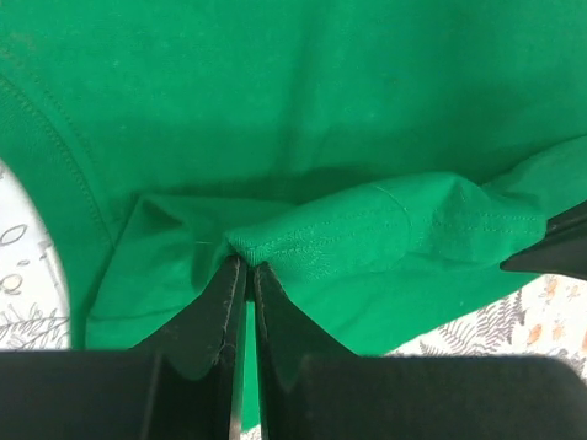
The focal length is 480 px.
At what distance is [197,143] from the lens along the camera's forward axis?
0.643 feet

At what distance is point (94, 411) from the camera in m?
0.03

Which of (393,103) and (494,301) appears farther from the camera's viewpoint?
(494,301)

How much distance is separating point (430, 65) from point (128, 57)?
159 millimetres

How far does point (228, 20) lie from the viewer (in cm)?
18.7

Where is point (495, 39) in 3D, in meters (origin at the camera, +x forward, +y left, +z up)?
(0.281, -0.114, 0.102)

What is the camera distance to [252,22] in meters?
0.19

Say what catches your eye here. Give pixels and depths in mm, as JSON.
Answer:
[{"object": "green t-shirt", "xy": [359, 96], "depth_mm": 237}]

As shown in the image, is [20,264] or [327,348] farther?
[20,264]

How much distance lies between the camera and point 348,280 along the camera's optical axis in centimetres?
26.4

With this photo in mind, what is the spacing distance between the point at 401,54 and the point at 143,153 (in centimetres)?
13.9

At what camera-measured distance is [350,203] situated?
167 mm

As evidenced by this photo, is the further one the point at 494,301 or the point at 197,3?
the point at 494,301

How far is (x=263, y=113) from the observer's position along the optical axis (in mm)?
209

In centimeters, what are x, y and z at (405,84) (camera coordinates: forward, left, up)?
(25.2, -5.7, 7.0)

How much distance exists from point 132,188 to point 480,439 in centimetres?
17.5

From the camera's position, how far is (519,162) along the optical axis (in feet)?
1.07

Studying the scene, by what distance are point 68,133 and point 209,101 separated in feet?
0.19
